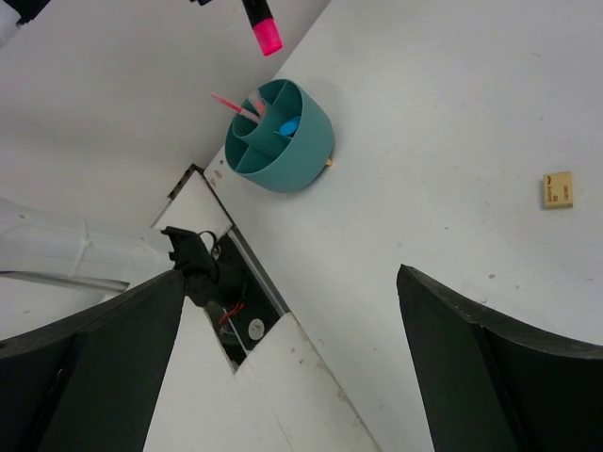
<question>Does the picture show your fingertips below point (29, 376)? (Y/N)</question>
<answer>N</answer>
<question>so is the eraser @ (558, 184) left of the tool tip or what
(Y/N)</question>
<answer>N</answer>
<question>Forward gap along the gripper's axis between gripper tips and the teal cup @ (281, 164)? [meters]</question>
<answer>0.291 meters</answer>
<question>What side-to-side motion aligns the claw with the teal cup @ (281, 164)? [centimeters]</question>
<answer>2.2 centimeters left</answer>
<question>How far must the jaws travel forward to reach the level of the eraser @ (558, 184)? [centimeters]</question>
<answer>17.3 centimeters</answer>
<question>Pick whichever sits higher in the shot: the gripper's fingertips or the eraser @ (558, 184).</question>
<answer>the eraser @ (558, 184)</answer>
